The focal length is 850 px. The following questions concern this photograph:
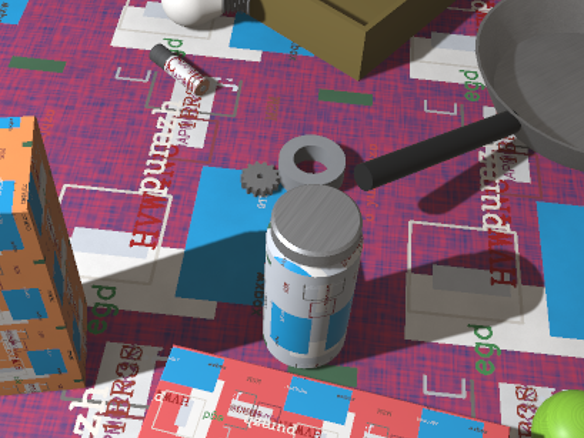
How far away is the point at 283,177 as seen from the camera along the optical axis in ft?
2.329

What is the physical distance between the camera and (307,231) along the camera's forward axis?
511mm

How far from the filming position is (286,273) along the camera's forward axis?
1.713 feet

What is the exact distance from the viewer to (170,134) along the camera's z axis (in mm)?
749

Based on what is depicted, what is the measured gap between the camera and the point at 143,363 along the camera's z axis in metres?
0.612

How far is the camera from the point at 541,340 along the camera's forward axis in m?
0.638

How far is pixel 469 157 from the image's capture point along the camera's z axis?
75.0 cm
